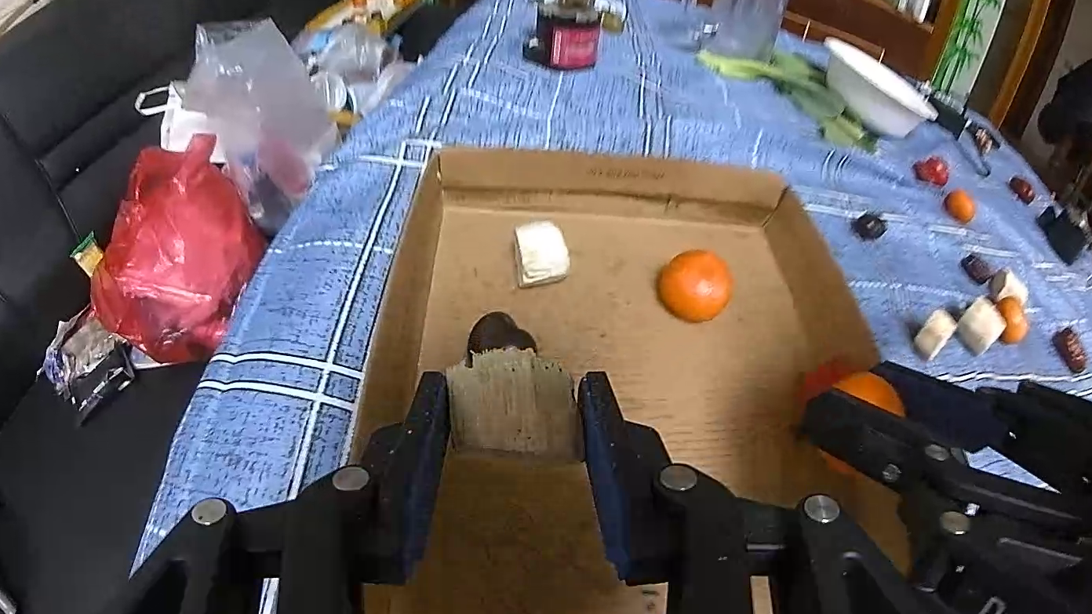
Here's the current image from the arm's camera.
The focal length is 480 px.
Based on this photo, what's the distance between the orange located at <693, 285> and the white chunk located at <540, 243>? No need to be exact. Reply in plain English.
My estimate is 7 cm.

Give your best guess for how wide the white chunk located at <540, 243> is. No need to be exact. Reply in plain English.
Close to 2 cm.

